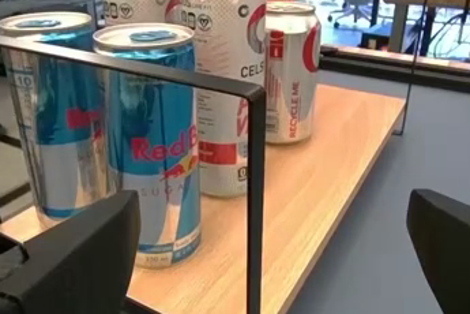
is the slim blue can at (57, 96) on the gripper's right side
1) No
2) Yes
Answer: 1) No
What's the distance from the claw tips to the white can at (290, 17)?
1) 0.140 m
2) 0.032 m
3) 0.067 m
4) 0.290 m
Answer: 4) 0.290 m
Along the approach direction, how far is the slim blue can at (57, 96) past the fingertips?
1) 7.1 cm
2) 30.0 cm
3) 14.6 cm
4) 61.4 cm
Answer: 3) 14.6 cm
